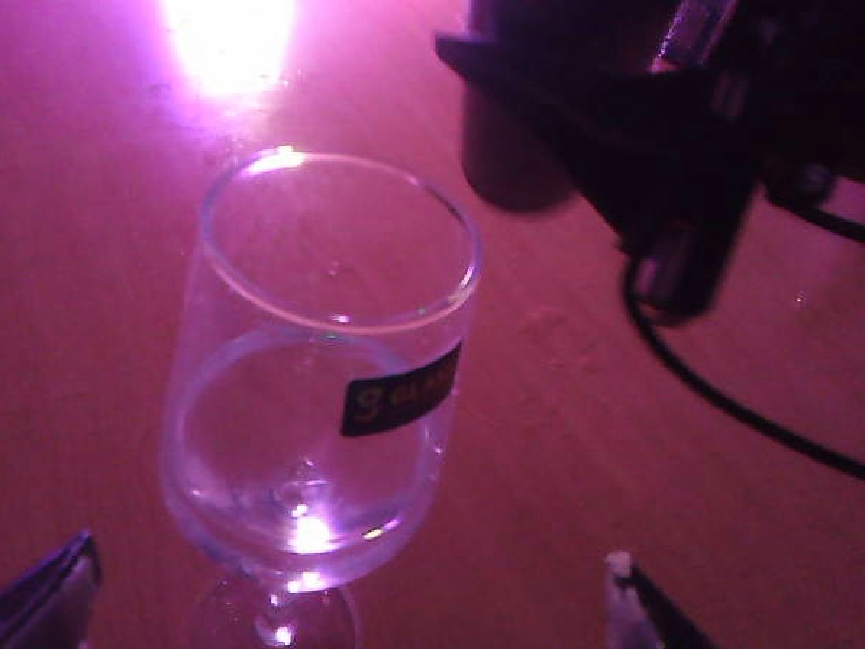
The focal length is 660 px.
Where does the dark sticker sit laterally compared with the fingertips (centimeters)? Answer in JSON. Positive means right. Answer: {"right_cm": 0.3}
How far does the hand have to reach forward to get level with the dark sticker (centimeters)? Answer in JSON. Answer: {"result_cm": 3.5}
